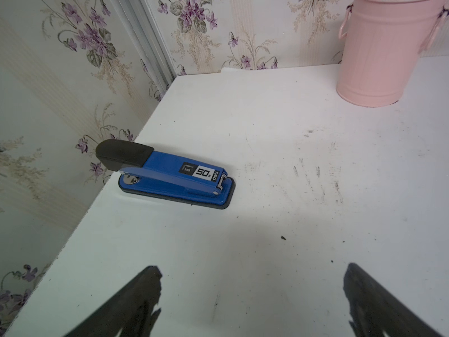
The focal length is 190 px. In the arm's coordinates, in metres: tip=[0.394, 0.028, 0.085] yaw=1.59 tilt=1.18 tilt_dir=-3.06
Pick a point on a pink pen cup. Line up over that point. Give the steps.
Pink pen cup: at (380, 58)
Where the gripper would land: (266, 298)
Error right in the picture ≈ 0.153 m
Error up in the picture ≈ 0.215 m
Picture right, in the arm's axes = (cos(yaw), sin(yaw)) = (cos(1.59), sin(1.59)) = (-0.019, 1.000)
Picture up, in the arm's axes = (-sin(yaw), cos(yaw)) = (-1.000, -0.019)
Move = error right × picture right + error up × picture up = 0.153 × (-0.019, 1.000) + 0.215 × (-1.000, -0.019) = (-0.218, 0.149) m
New position = tip + move = (0.394, 0.028) + (-0.218, 0.149) = (0.176, 0.177) m
Distance to move = √((-0.218)² + 0.149²) = 0.264 m
Lined up before moving (within 0.02 m)? 0.264 ≥ 0.02, so no
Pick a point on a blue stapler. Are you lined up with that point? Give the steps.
Blue stapler: at (173, 178)
Where the gripper would land: (266, 298)
Error right in the picture ≈ -0.088 m
Error up in the picture ≈ 0.095 m
Picture right, in the arm's axes = (cos(yaw), sin(yaw)) = (cos(1.59), sin(1.59)) = (-0.019, 1.000)
Picture up, in the arm's axes = (-sin(yaw), cos(yaw)) = (-1.000, -0.019)
Move = error right × picture right + error up × picture up = -0.088 × (-0.019, 1.000) + 0.095 × (-1.000, -0.019) = (-0.093, -0.090) m
New position = tip + move = (0.394, 0.028) + (-0.093, -0.090) = (0.301, -0.062) m
Distance to move = √((-0.093)² + (-0.090)²) = 0.129 m
Lined up (within 0.02 m)? 0.129 ≥ 0.02, so no
